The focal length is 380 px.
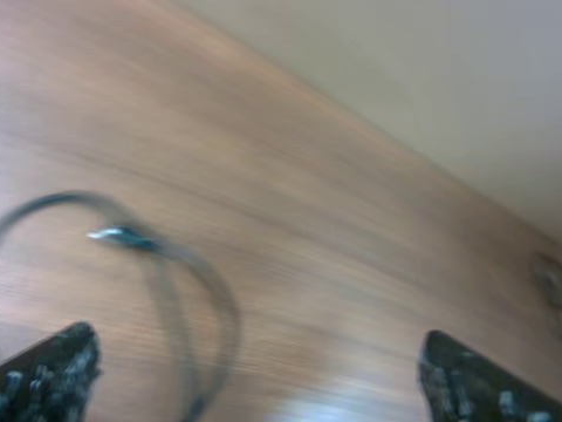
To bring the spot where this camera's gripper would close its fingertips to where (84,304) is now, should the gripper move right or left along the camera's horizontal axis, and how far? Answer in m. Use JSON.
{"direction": "left", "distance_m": 0.149}

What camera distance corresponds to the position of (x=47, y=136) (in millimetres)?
316

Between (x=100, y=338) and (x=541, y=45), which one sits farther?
(x=541, y=45)

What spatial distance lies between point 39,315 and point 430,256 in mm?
506

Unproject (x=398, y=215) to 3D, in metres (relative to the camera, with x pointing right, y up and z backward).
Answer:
(0.172, -0.006, -0.566)

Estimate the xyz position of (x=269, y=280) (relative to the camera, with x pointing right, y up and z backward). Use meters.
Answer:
(-0.012, -0.073, -0.399)

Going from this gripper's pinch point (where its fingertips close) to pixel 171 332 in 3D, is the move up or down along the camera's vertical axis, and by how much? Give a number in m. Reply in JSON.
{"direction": "down", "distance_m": 0.071}

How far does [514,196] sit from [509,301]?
199mm

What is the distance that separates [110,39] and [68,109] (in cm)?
10.0

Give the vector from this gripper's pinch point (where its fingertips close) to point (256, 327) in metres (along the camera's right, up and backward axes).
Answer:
(-0.019, -0.080, -0.276)

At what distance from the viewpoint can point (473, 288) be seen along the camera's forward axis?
61.3cm

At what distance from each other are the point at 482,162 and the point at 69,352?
2.298ft

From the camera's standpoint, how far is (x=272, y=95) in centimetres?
49.6

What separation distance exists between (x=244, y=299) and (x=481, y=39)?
1.327 feet

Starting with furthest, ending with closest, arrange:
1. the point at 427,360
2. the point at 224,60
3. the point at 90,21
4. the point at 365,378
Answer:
1. the point at 224,60
2. the point at 365,378
3. the point at 90,21
4. the point at 427,360

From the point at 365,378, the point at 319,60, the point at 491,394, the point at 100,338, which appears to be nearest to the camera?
the point at 491,394

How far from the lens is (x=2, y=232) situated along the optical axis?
10.80 inches

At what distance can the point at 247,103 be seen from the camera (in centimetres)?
46.5

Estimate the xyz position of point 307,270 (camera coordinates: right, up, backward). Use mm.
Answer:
(29, -67, -432)

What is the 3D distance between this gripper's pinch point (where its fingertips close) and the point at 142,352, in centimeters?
24.9

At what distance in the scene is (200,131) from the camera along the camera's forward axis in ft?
1.350

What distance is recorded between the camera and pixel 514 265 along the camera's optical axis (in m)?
0.719

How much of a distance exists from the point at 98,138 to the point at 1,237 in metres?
0.118

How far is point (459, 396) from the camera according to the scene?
80 mm

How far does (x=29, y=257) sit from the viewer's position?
11.00 inches

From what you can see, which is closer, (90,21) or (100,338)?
(100,338)

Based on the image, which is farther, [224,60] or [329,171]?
[329,171]
